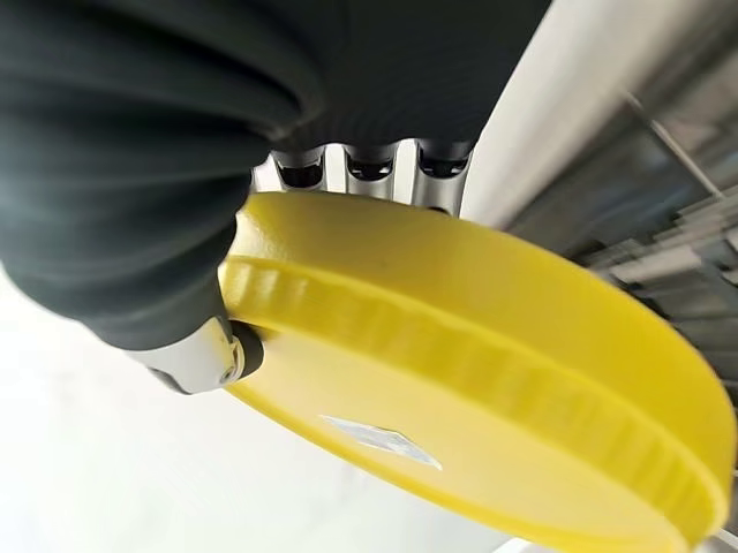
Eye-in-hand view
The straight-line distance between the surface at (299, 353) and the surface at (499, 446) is 3 inches.
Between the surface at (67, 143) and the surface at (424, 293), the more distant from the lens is the surface at (424, 293).
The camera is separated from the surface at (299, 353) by 4 inches.
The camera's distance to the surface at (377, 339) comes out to 3 inches.
